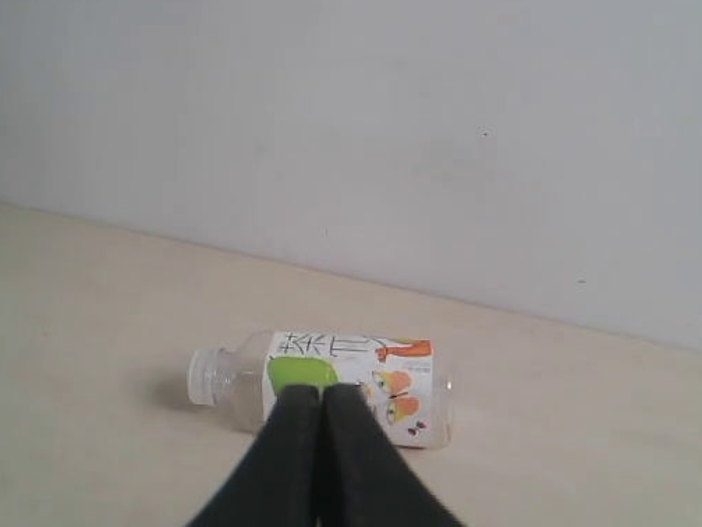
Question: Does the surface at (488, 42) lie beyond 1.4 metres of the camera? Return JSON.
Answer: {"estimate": false}

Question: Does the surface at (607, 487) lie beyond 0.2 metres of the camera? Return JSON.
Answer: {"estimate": true}

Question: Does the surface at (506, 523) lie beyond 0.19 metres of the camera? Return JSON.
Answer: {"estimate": true}

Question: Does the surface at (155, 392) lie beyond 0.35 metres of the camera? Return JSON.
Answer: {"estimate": true}

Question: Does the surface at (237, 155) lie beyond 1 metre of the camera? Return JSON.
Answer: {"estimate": false}

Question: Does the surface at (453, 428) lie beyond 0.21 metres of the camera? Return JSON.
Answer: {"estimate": true}

